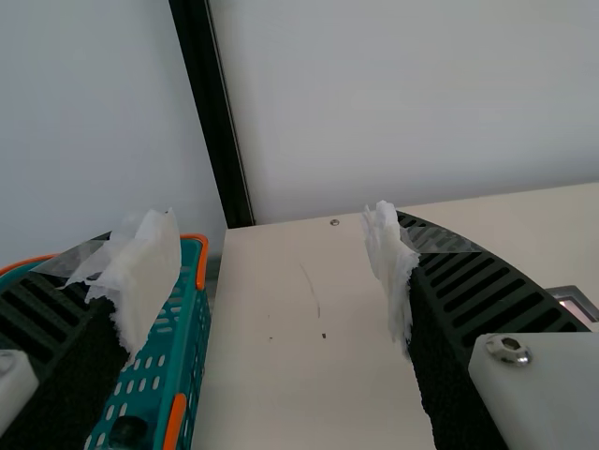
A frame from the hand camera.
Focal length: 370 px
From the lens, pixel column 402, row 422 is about 12.6 inches away.
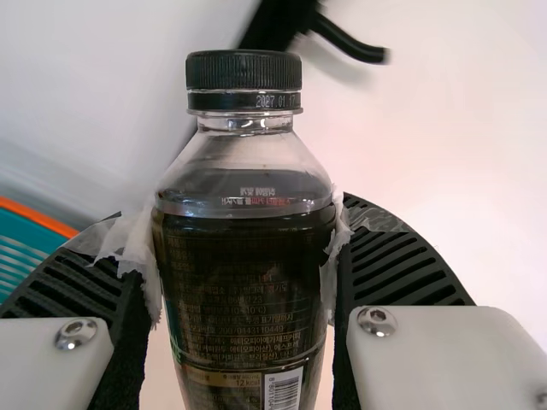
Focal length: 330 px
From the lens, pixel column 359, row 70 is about 13.1 inches away.
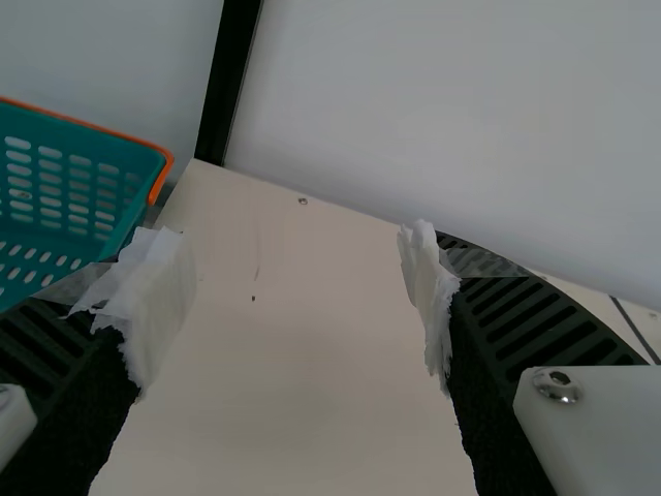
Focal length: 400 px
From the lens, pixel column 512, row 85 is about 21.6 inches away.
